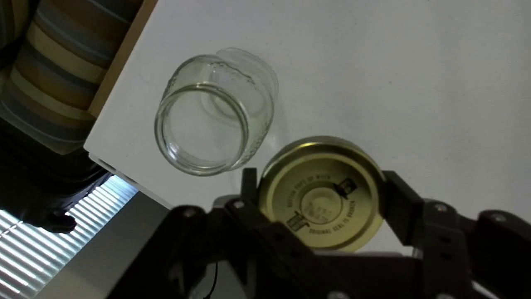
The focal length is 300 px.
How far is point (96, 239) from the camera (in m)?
0.750
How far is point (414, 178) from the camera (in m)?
0.376
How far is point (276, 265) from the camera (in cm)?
8.4
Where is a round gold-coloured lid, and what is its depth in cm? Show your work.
Position in the image: (321, 182)
Edge pixels: (275, 156), (378, 227)
Size in pixels = sqrt((378 - 275)^2 + (227 - 156)^2) = 125 px
Physical size ≈ 6.2 cm
Distance from the camera = focal length * physical size / size in pixels = 300 * 6.2 / 125 = 14.9 cm
